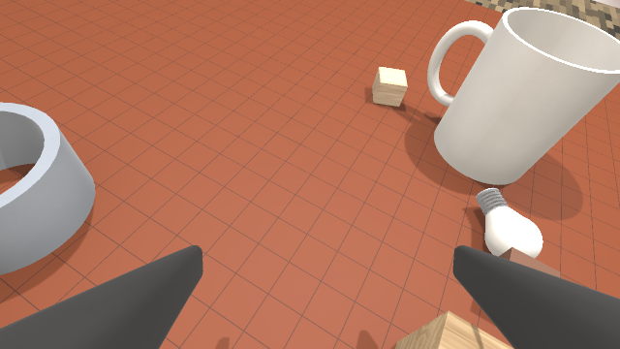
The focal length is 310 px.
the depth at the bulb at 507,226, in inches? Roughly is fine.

Around 8 in

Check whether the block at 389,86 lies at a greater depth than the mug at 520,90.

Yep

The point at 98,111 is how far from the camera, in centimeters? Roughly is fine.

Around 26 cm

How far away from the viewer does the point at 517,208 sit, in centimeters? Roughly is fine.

Around 25 cm

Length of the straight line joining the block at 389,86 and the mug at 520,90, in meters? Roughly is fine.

Around 0.11 m

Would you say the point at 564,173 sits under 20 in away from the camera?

Yep

